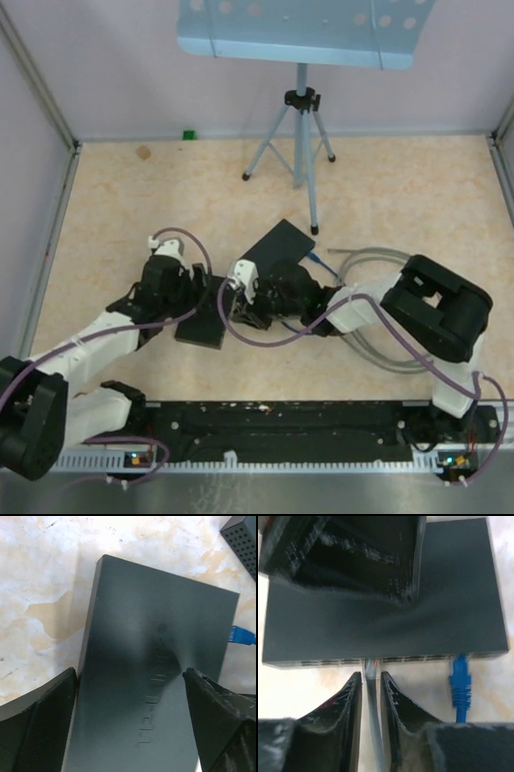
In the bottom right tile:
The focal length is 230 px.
Along the gripper's pointing direction, the switch near (450, 607) lies ahead of the fingertips by 3.4 centimeters.
The sideways correction needed to align the end effector with the switch near (450, 607) is 5.1 centimeters to the right.
The gap from the gripper tips to the blue plug near (459, 677) is around 5.6 centimeters.
